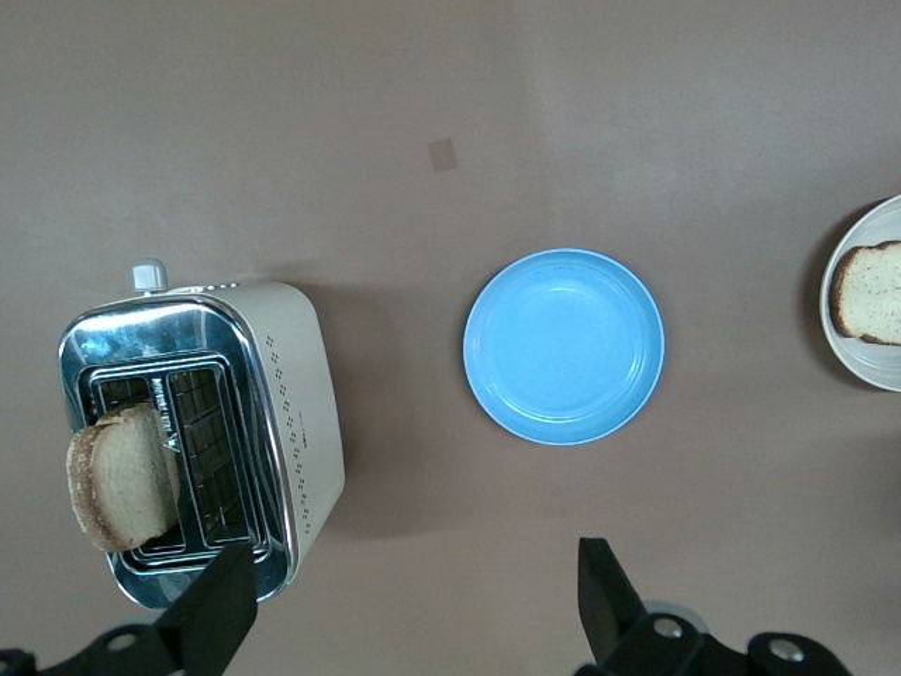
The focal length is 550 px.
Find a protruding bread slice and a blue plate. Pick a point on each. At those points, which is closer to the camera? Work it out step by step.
Protruding bread slice: at (123, 472), depth: about 38.6 cm
Blue plate: at (565, 330), depth: about 55.5 cm
Comparison: 38.6 < 55.5
Closer to the camera: protruding bread slice
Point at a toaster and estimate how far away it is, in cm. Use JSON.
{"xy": [227, 358], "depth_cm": 39.1}
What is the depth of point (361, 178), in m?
0.543
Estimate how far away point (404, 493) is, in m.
0.599
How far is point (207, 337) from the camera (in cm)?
38.7
